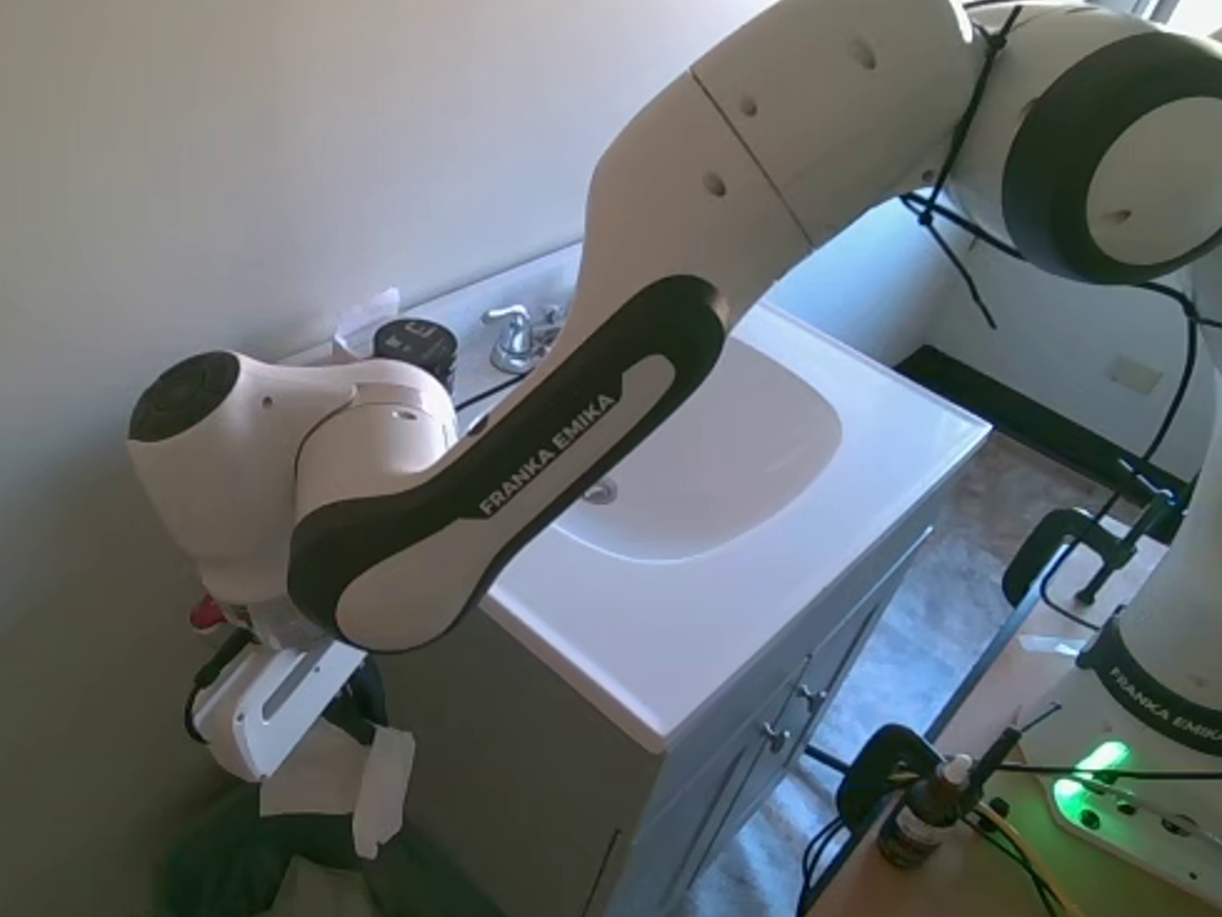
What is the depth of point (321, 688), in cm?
67.4
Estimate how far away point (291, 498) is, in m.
0.563
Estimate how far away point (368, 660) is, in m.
0.723
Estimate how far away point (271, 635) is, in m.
0.616
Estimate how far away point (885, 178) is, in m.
0.465
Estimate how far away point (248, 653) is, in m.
0.627
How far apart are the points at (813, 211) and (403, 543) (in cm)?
24.7
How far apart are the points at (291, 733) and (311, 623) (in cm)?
9.3
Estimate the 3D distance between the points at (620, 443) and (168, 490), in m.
0.246
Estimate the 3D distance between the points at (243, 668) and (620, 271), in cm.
34.6
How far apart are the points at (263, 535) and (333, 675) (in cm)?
15.8
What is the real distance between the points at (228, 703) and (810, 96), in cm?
46.2
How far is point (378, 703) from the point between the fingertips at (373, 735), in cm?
4.0
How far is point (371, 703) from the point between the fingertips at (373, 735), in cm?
4.6
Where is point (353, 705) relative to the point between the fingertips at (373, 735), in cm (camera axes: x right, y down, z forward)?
-0.7, -3.4, -5.0
